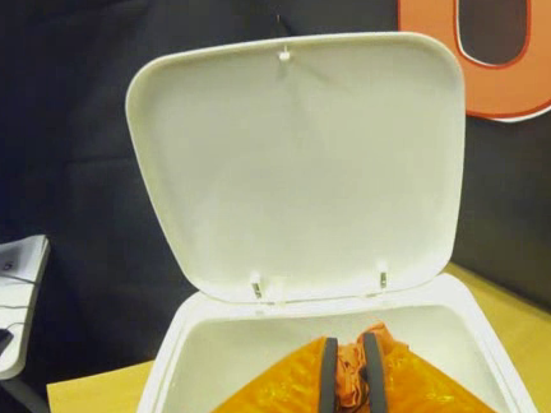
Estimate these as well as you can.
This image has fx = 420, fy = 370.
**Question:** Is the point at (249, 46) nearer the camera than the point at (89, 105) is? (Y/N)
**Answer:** Y

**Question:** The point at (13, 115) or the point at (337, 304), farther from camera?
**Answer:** point at (13, 115)

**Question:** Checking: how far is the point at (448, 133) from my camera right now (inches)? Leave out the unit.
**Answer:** 8.7

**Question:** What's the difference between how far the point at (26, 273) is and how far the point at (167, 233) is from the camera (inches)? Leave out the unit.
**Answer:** 21.0

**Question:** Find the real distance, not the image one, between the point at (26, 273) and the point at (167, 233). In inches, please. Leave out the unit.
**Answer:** 29.8

